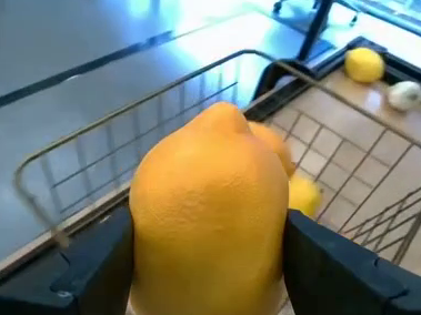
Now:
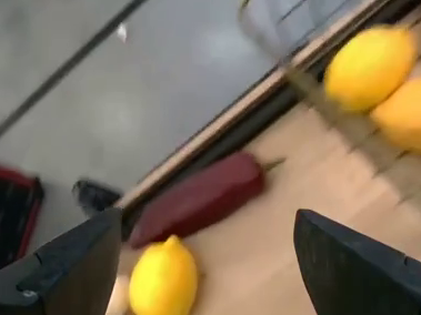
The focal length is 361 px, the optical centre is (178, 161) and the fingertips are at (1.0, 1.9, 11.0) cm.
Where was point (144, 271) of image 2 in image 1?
out of view
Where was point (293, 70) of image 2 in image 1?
[61, 232]
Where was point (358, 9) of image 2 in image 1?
[119, 189]
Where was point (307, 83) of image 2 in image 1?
[68, 243]
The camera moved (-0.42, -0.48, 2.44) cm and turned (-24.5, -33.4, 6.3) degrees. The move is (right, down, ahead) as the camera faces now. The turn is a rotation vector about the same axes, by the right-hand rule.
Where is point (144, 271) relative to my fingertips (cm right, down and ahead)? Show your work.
Match in image 1: out of view, so can't triangulate
Depth ~ 26.4 cm
Right of the camera = (x - centre x) * depth / focal length = (144 - 178) * 26.4 / 361 = -2.5 cm
Down from the camera = (y - centre y) * depth / focal length = (271 - 161) * 26.4 / 361 = 8.0 cm
From the fingertips = (right, down, depth) - fingertips = (-2.5, 8.0, 26.4) - (1.0, 1.9, 11.0) = (-3.5, 6.1, 15.4) cm
Would the fingertips close on that exact spot? no
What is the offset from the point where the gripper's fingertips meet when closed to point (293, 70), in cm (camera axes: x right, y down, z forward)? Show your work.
Match in image 1: (61, 232)
Lens distortion: small, but the point shifts too little to triangulate reliably
Depth ~ 30.1 cm
Right of the camera = (x - centre x) * depth / focal length = (293 - 178) * 30.1 / 361 = 9.6 cm
Down from the camera = (y - centre y) * depth / focal length = (70 - 161) * 30.1 / 361 = -7.6 cm
From the fingertips = (right, down, depth) - fingertips = (9.6, -7.6, 30.1) - (1.0, 1.9, 11.0) = (8.6, -9.5, 19.1) cm
Would the fingertips close on that exact spot? no
